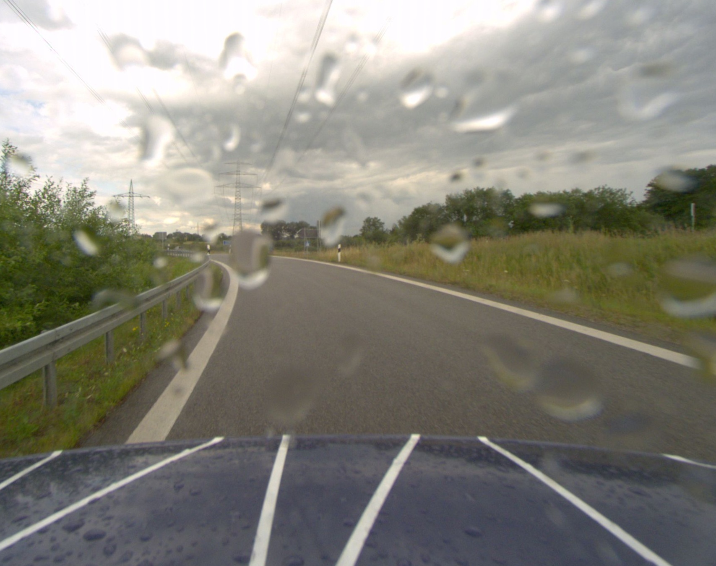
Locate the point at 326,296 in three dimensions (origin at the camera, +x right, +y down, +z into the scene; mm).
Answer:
(-970, 355, 10593)

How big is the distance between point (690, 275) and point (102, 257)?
546 inches

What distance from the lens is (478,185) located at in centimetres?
5727

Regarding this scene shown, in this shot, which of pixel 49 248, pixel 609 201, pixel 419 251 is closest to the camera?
pixel 49 248

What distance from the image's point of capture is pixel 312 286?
1261cm

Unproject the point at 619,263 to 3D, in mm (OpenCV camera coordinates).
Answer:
(7582, -665, 13115)

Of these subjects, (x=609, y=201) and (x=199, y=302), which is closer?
(x=199, y=302)

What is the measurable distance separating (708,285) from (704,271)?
0.63m

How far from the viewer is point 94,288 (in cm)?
737

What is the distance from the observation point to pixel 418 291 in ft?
35.8

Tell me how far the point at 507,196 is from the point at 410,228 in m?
13.8

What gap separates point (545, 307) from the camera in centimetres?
913

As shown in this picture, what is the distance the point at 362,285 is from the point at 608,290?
6361mm

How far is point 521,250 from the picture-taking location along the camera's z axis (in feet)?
54.0

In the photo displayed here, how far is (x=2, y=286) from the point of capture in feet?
14.3

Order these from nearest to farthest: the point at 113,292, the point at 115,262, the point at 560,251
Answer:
the point at 113,292 < the point at 115,262 < the point at 560,251

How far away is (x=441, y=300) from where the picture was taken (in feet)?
31.4

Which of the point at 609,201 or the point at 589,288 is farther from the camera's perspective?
the point at 609,201

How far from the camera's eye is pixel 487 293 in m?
10.7

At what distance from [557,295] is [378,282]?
4.95 metres

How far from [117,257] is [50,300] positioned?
2.86m

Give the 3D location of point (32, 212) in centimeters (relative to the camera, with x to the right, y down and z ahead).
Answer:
(-602, -126, 599)
